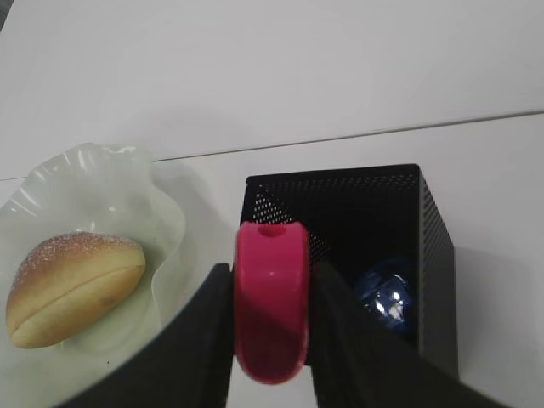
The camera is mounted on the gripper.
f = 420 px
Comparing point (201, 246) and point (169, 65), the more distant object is point (169, 65).
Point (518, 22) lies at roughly 10 inches from the camera.
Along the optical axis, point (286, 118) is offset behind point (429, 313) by 7 inches.
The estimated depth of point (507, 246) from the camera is 9 inches.
